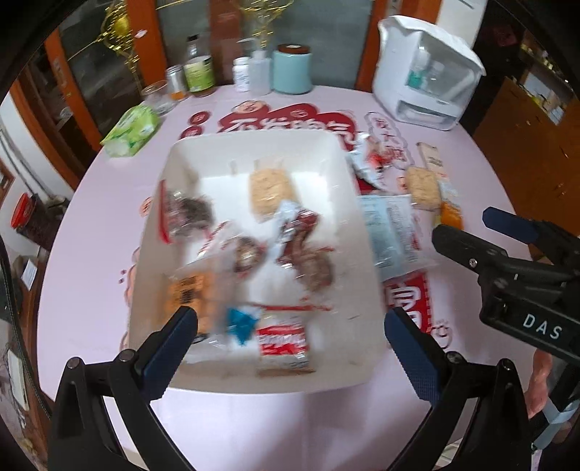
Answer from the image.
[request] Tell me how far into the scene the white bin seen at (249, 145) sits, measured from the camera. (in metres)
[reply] Somewhere near 0.300 m.
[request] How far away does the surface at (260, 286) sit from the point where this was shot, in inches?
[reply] About 10.8 in.
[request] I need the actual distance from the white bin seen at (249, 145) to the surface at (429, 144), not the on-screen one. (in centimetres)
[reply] I'd say 45.3 cm.
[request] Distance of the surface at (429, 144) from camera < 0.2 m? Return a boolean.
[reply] false
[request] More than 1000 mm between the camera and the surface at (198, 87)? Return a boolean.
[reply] false
